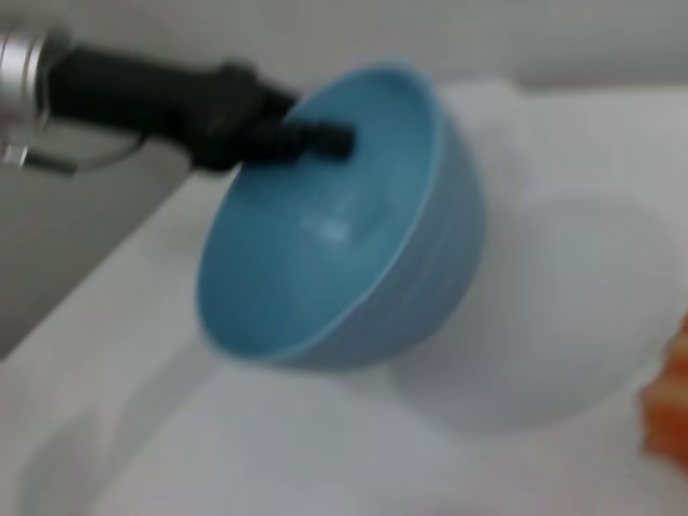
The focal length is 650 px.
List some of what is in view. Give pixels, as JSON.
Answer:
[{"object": "bowl", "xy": [355, 226]}]

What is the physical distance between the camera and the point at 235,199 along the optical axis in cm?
48.1

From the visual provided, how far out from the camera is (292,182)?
47.9cm
